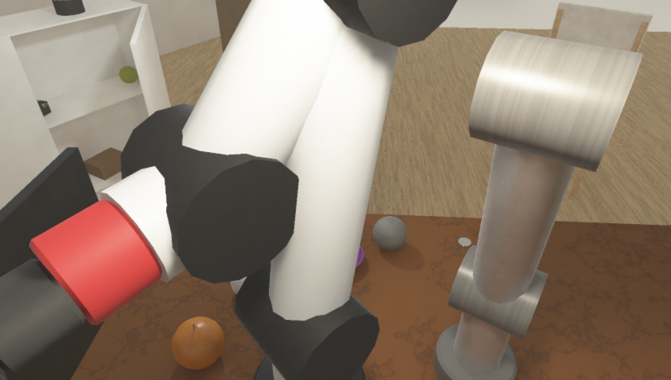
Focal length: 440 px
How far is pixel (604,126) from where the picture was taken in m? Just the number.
0.258
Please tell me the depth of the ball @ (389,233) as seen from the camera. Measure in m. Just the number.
0.737
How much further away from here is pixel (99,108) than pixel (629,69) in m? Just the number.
1.130
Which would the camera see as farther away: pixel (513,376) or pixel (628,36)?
pixel (628,36)
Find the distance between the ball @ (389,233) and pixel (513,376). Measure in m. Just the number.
0.279
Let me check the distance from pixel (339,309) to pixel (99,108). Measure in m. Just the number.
1.273
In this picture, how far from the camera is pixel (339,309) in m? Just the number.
0.417
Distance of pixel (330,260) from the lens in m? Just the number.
0.380
